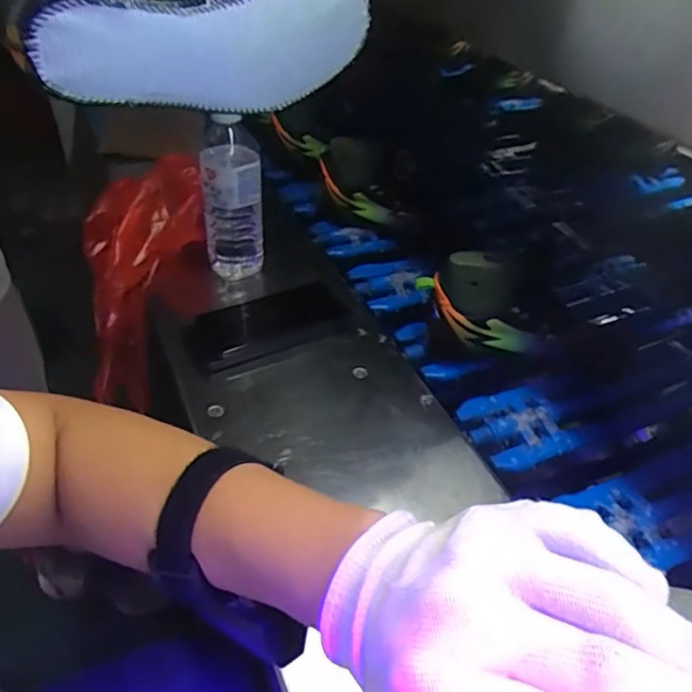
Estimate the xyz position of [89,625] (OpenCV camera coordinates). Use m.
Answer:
(-0.498, 0.542, 1.155)

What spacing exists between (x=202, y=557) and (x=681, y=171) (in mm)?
1233

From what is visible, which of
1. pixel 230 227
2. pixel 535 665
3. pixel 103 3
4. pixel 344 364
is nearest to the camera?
pixel 535 665

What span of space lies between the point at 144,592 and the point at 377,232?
33.51 inches

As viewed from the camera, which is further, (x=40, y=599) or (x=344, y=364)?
(x=40, y=599)

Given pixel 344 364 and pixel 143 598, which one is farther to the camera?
pixel 143 598

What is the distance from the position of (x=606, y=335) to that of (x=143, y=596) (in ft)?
3.254

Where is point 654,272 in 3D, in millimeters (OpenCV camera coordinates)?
(462, -110, 889)

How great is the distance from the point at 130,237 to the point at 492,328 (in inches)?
17.61

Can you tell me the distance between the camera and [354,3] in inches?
17.46

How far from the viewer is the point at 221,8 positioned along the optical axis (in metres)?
0.393

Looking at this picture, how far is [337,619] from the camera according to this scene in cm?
21.9

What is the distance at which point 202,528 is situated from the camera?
0.272m

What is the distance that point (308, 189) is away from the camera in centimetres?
104.5

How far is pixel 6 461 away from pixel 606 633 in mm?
260

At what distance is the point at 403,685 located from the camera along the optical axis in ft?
0.557

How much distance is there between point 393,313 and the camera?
799 mm

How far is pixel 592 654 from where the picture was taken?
0.529 ft

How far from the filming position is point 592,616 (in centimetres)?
16.8

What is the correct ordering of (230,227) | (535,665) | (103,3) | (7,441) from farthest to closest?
(230,227) → (103,3) → (7,441) → (535,665)

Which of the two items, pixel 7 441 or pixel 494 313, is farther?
pixel 494 313

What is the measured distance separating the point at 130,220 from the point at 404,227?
38.8cm

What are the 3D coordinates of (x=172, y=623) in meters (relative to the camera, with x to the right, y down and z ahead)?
(-0.342, 0.547, 1.173)
